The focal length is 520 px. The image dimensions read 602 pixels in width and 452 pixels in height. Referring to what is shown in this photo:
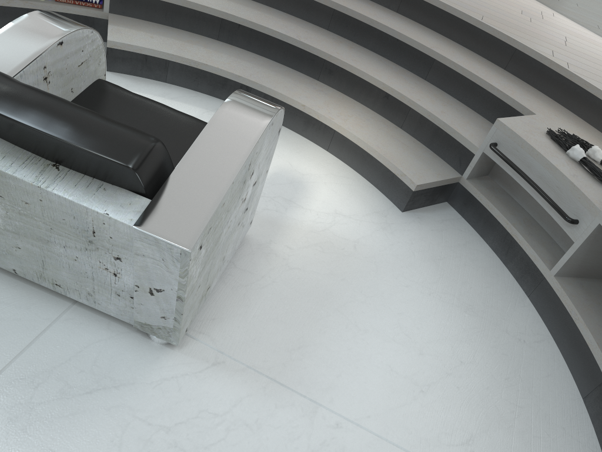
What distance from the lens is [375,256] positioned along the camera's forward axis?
2246 mm

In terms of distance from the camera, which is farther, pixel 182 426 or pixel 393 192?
pixel 393 192

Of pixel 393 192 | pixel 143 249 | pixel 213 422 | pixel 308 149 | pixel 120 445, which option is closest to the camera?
pixel 143 249

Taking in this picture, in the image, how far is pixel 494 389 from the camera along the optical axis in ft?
6.15

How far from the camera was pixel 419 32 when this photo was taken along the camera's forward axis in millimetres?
3155

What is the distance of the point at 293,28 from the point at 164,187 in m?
2.05

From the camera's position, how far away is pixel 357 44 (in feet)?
10.4

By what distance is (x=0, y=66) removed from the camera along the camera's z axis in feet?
4.65

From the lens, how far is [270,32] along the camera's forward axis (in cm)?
297

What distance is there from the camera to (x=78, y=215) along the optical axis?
1.27m

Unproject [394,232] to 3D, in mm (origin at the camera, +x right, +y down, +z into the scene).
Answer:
(432, 104, 2416)

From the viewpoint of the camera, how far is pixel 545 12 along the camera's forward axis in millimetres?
3909

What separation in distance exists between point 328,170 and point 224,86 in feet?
2.46

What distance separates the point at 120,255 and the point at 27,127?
0.38 metres

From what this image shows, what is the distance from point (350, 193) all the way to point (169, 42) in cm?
130

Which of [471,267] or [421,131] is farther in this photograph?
[421,131]

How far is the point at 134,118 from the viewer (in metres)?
1.75

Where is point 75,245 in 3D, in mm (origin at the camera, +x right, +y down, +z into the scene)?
(-594, 93, 1372)

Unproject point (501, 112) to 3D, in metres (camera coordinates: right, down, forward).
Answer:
(1.08, -0.53, 2.80)

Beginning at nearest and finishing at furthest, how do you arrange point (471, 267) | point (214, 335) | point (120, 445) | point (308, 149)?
point (120, 445) < point (214, 335) < point (471, 267) < point (308, 149)

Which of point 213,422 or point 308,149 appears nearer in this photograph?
point 213,422

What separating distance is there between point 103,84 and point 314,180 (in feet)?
3.58

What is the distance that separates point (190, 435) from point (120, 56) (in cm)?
202
